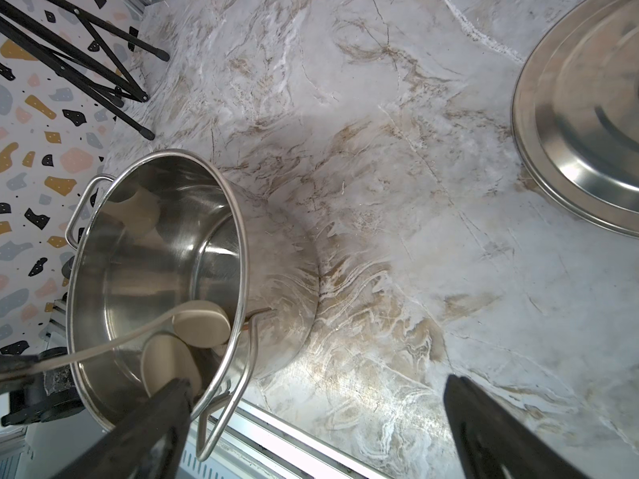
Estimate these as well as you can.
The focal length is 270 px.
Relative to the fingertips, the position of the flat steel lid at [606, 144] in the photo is higher.
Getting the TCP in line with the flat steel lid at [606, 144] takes 273 mm to the right and 48 mm up.
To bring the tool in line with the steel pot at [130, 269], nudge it left.
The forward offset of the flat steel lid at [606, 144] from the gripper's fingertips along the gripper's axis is 208 mm.
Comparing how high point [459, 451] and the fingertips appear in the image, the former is lower.
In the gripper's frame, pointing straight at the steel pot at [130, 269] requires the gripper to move down.
